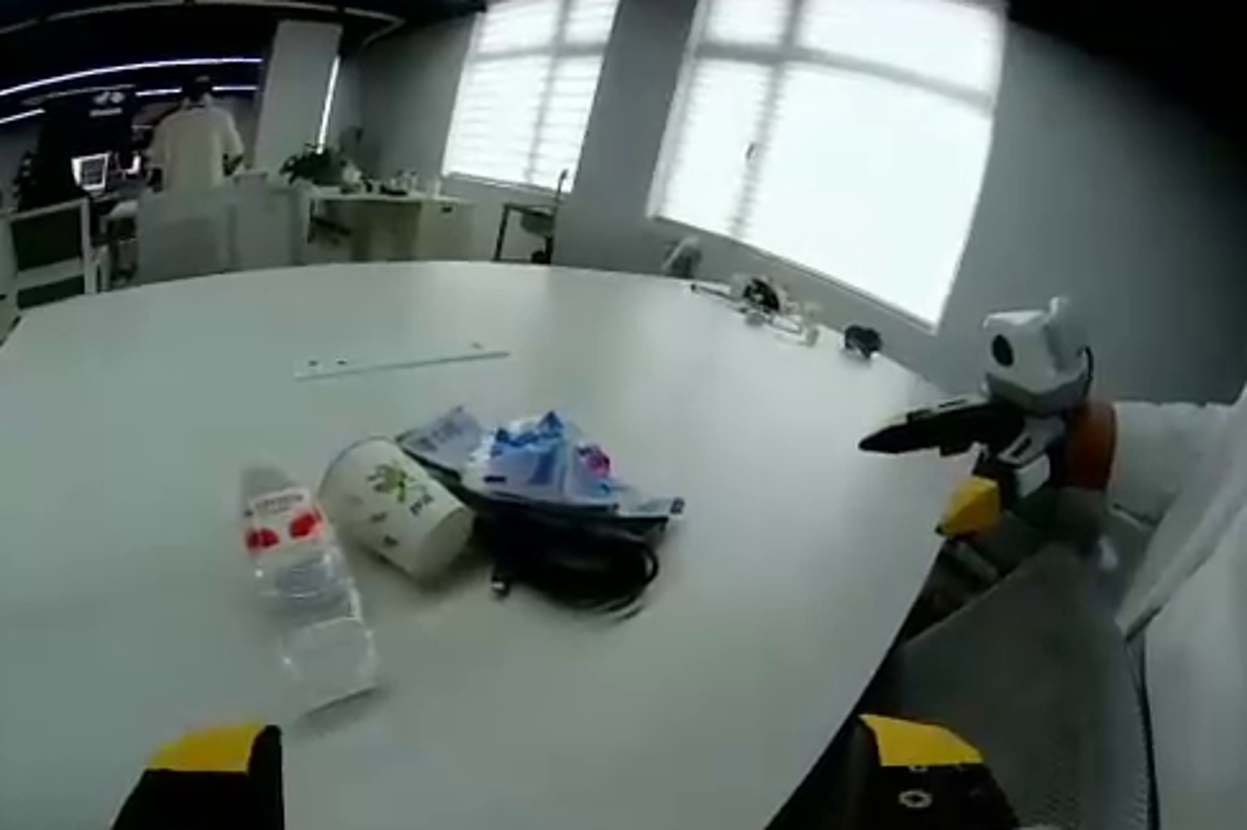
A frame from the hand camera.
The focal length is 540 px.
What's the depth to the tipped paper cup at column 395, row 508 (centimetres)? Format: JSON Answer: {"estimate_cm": 30.3}
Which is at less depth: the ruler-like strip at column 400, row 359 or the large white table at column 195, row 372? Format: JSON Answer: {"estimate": "large white table"}
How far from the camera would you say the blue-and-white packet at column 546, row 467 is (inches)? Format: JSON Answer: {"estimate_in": 13.5}
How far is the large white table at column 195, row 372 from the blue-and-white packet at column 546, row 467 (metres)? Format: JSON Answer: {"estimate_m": 0.449}
